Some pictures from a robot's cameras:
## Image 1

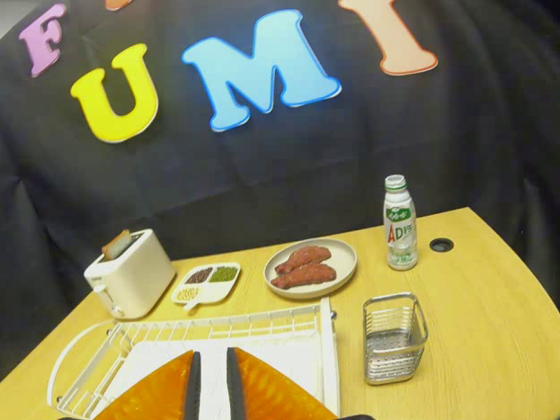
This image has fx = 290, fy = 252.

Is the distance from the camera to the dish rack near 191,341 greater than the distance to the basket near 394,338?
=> Yes.
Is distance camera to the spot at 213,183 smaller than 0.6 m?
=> No.
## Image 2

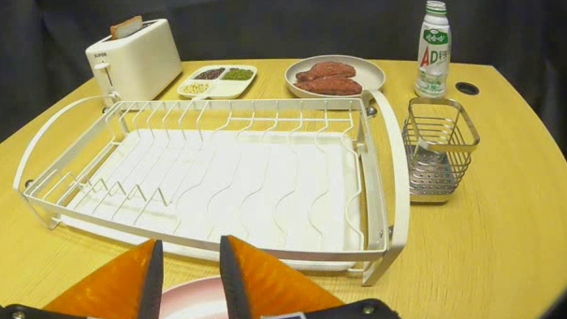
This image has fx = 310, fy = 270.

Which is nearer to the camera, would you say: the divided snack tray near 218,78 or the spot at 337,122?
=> The spot at 337,122.
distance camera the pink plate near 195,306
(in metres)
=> 0.216 m.
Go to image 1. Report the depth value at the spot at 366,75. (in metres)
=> 0.619 m.
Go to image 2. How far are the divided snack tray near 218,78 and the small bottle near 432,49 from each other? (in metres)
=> 0.442 m.
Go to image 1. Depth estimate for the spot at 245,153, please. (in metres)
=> 0.730 m.
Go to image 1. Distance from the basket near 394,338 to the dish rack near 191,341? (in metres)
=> 0.339 m.
